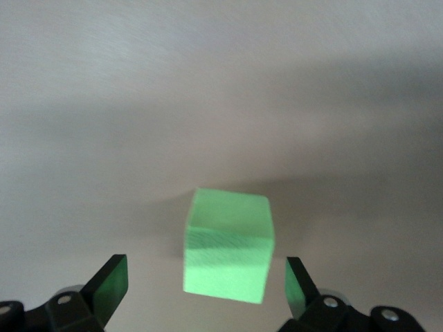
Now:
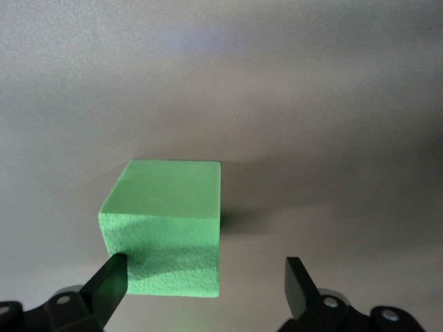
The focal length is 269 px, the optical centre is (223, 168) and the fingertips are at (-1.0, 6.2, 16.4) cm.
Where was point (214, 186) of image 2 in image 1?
[266, 214]
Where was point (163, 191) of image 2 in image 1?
[229, 215]
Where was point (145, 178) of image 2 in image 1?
[213, 203]
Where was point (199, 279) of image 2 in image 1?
[248, 285]
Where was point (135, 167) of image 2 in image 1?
[204, 194]
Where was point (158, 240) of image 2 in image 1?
[225, 252]
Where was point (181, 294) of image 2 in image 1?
[231, 297]
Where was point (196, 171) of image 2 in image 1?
[250, 201]
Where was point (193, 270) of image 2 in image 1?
[245, 278]
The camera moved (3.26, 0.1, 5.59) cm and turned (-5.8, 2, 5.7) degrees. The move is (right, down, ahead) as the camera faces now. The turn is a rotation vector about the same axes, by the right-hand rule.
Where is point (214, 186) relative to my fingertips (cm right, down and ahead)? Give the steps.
In image 1: (266, 214)
Lens distortion: small
Without the rotation = (266, 214) rotated by (5.8, -2, -5.7) degrees = (259, 182)
Parallax in x = 259 − 214 = 45 px
Pixels from centre = 259 − 223 = 36 px
Depth = (focal length × move right − pixels from centre × move ahead) / parallax = (269 × 3.26 − 36 × 5.59) / 45 = (876.94 − 201.24) / 45 = 675.7 / 45 = 15.0 cm
Right of the camera = (x − centre x) × depth / focal length = (214 − 223) × 15.0 / 269 = -0.5 cm
Down from the camera = (y − centre y) × depth / focal length = (186 − 168) × 15.0 / 269 = 1.0 cm
Offset = (right, down, depth) − fingertips = (-0.5, 1.0, 15.0) − (-1.0, 6.2, 16.4) = (0.5, -5.2, -1.4) cm
Between the fingers? no
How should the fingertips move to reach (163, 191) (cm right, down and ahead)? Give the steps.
In image 1: (229, 215)
Lens distortion: small
Without the rotation = (229, 215) rotated by (5.8, -2, -5.7) degrees = (223, 187)
Parallax in x = 223 − 163 = 60 px
Pixels from centre = 223 − 223 = 0 px
Depth = (focal length × move right − pixels from centre × move ahead) / parallax = (269 × 3.26 − 0 × 5.59) / 60 = (876.94 − 0) / 60 = 876.94 / 60 = 14.6 cm
Right of the camera = (x − centre x) × depth / focal length = (163 − 223) × 14.6 / 269 = -3.3 cm
Down from the camera = (y − centre y) × depth / focal length = (191 − 168) × 14.6 / 269 = 1.2 cm
Offset = (right, down, depth) − fingertips = (-3.3, 1.2, 14.6) − (-1.0, 6.2, 16.4) = (-2.3, -5.0, -1.8) cm
Between the fingers? no
